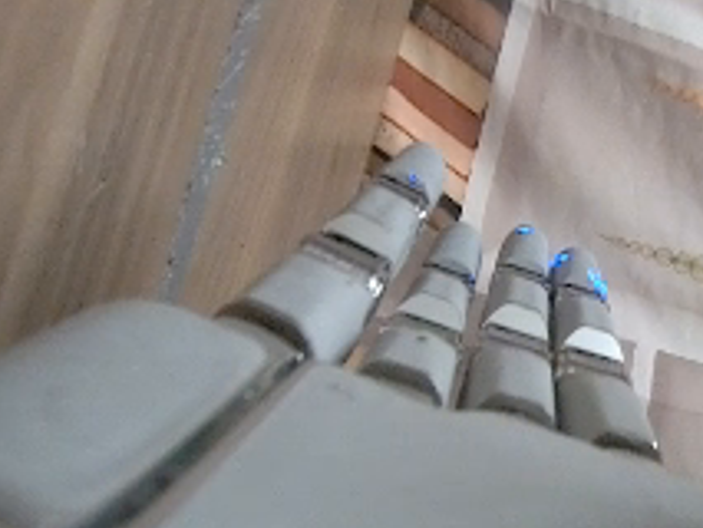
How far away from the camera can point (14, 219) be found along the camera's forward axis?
203 millimetres

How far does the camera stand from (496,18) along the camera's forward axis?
518 mm

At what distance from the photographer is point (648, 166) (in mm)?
501

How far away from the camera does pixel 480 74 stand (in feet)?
1.72

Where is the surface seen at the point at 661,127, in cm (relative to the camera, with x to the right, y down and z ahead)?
(21.9, -9.2, 49.5)

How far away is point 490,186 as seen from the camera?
52.8 centimetres

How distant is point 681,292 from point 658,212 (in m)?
0.06

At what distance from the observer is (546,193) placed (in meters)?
0.52

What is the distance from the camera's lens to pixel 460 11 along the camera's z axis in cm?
52.4

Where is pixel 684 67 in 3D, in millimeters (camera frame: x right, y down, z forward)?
(235, -132, 487)

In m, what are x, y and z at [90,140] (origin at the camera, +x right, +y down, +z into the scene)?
(-0.060, -0.029, 0.220)

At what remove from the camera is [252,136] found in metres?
0.32

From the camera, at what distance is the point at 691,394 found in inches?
19.78
